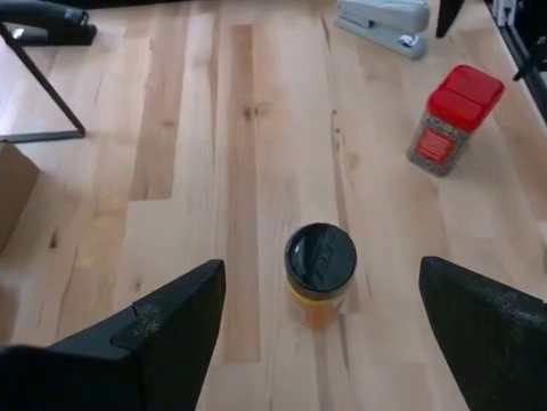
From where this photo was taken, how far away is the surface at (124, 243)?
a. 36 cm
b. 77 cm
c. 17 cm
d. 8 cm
a.
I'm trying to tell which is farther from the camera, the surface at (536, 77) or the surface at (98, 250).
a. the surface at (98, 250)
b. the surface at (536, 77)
b.
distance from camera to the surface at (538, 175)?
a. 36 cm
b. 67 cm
a.
